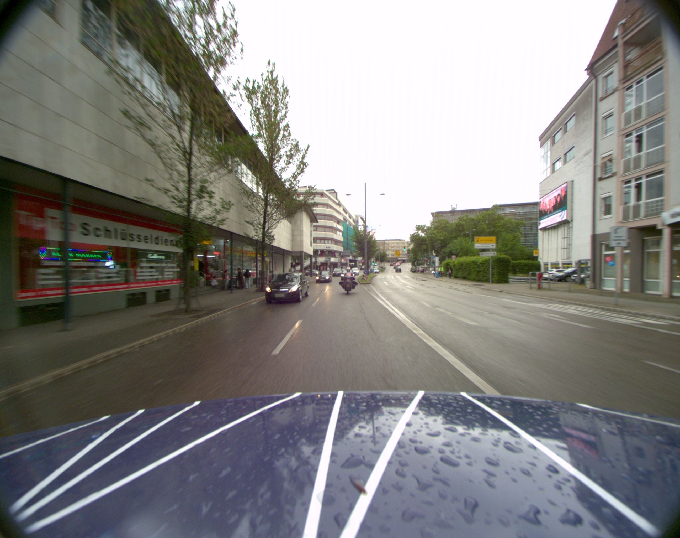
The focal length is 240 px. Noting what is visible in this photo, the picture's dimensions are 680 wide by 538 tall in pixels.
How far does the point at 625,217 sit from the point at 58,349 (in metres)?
25.1

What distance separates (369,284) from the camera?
23.6 meters

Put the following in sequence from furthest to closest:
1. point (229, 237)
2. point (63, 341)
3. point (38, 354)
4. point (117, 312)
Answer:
1. point (229, 237)
2. point (117, 312)
3. point (63, 341)
4. point (38, 354)

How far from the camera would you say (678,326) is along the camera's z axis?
312 inches

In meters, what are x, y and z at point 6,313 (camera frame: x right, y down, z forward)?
(-8.29, 1.02, 5.90)

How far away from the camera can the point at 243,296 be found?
567 inches

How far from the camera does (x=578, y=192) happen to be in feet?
107

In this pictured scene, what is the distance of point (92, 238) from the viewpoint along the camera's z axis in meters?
7.94

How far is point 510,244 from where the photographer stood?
168 ft

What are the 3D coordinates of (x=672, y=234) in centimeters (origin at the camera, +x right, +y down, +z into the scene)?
(1712, -189, 1233)

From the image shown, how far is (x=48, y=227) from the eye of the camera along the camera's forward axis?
6.76 metres

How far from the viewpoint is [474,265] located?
1108 inches

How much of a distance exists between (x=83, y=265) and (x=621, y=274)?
26.8 metres

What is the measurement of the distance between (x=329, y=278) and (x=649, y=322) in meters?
22.8

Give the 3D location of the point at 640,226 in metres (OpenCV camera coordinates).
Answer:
(16.88, -2.53, 13.47)

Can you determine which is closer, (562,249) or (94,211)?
(94,211)

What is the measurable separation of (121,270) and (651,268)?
2777cm

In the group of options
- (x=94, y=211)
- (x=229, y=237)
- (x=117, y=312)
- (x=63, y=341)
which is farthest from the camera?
(x=229, y=237)

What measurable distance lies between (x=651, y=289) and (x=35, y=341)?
88.8 feet

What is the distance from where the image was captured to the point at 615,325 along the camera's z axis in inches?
313

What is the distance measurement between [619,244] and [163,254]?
21200mm

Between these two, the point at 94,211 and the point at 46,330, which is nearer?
the point at 46,330

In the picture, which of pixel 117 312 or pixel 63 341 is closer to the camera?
pixel 63 341
